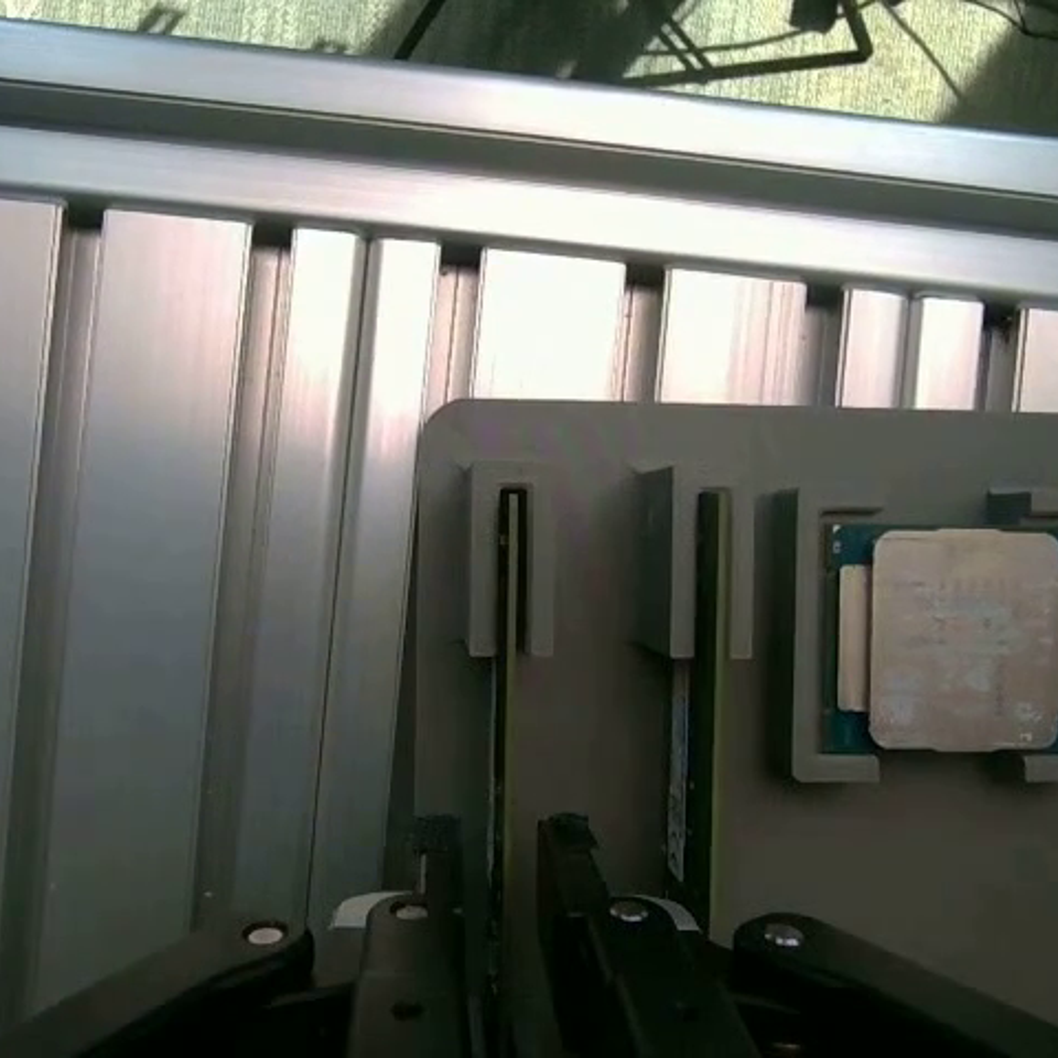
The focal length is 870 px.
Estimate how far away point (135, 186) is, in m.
0.182
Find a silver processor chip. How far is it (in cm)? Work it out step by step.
Pixel: (951, 646)
Edges: (974, 530), (974, 750)
Apparent span = 750 - 530 = 220 px
Physical span ≈ 4.3 cm
Depth = focal length × physical span / apparent span = 870 × 4.3 / 220 = 17.0 cm
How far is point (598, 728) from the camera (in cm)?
17.8
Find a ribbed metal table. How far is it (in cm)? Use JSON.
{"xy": [73, 554], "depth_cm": 18.2}
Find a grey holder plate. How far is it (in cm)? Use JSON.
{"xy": [602, 726], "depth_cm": 17.8}
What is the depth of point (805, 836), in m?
0.179
